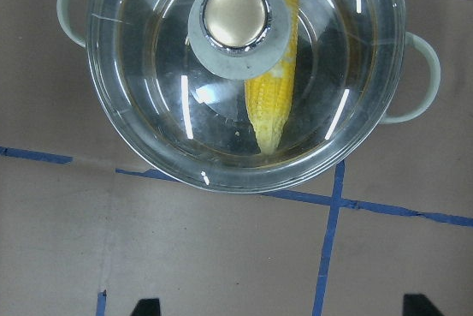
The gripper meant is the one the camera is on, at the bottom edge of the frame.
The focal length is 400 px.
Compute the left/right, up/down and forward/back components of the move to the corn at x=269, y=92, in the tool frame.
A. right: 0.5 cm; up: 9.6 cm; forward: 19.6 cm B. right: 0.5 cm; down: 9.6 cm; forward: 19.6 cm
A.

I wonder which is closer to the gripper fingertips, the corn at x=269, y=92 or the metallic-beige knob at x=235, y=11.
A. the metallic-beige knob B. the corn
A.

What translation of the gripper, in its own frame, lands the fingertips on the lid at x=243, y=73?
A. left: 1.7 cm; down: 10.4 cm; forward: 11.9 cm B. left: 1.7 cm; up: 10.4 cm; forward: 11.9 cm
B.

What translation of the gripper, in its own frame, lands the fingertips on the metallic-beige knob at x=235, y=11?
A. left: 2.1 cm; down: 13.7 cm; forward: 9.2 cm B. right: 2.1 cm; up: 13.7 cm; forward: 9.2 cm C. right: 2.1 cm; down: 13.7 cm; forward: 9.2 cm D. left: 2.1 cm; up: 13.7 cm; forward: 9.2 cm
D.

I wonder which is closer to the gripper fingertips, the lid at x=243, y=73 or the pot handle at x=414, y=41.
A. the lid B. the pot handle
A.

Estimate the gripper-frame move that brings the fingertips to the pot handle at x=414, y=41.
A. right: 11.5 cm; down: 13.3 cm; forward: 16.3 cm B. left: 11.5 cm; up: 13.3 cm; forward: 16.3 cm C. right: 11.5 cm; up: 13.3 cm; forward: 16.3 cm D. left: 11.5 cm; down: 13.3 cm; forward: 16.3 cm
C.

